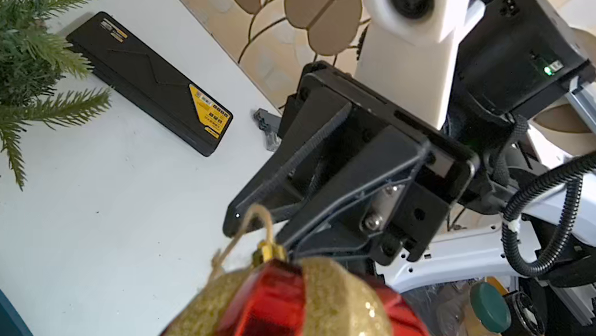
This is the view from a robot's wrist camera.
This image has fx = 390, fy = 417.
Can I get the width of the black case, in m?
Answer:
~0.086 meters
